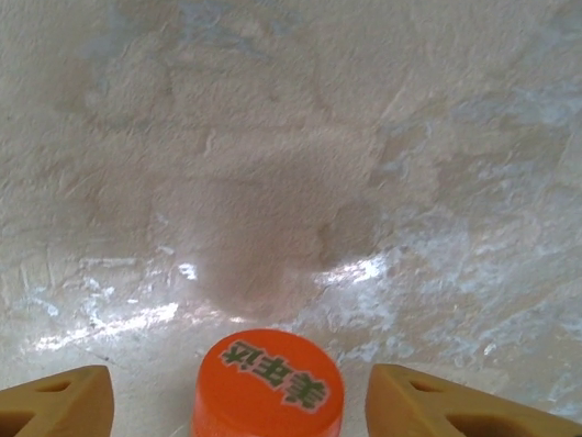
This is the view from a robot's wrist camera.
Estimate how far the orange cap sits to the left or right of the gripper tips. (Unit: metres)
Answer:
0.005 m right.
